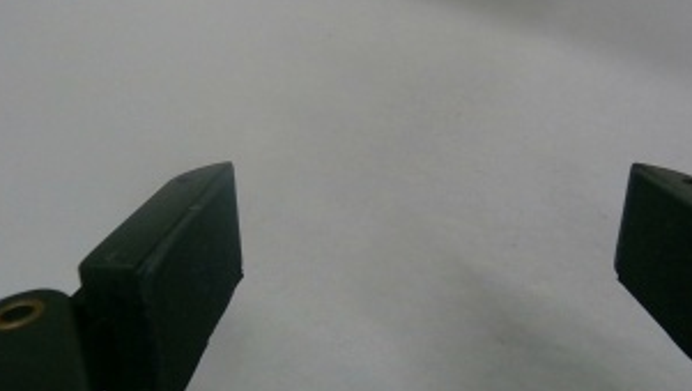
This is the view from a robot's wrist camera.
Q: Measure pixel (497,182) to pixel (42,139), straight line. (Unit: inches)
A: Around 5.8 inches
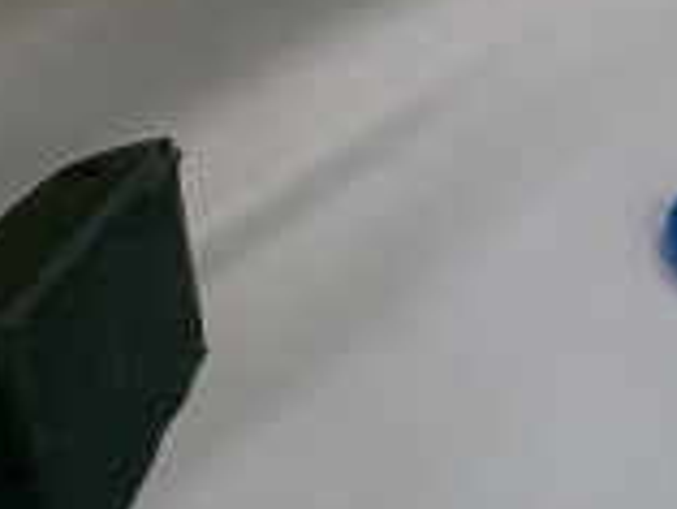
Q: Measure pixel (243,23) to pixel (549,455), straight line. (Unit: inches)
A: Around 5.4 inches
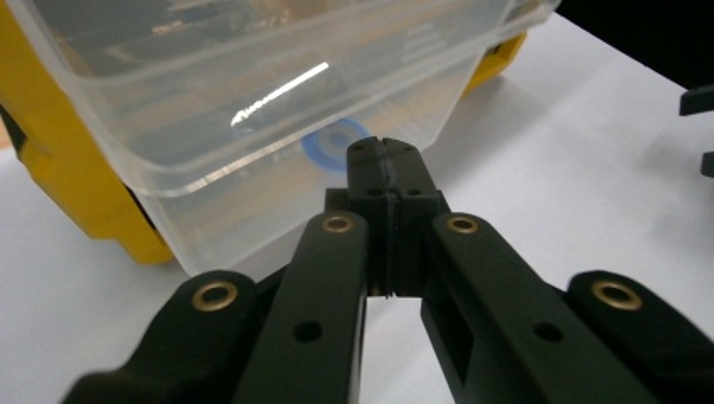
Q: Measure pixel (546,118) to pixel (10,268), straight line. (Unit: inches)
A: Around 17.8 inches
